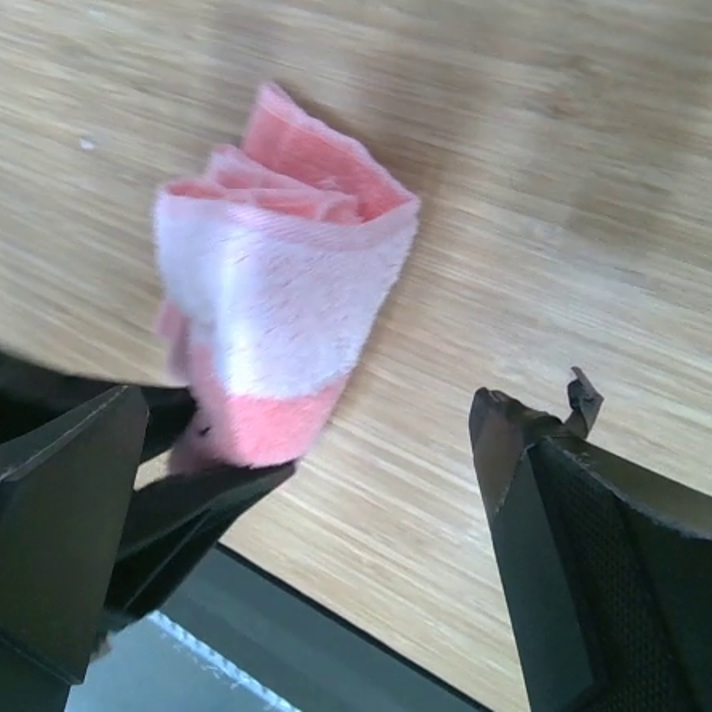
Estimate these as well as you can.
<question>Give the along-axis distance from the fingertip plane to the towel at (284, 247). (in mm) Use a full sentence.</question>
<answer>Along the gripper's pointing direction, the towel at (284, 247) lies ahead of the fingertips by 44 millimetres.</answer>
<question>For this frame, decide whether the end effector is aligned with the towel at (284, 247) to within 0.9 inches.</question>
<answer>yes</answer>
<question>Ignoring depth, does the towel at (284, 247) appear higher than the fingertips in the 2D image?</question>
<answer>Yes.</answer>
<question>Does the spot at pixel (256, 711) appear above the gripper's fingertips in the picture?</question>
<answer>No.</answer>
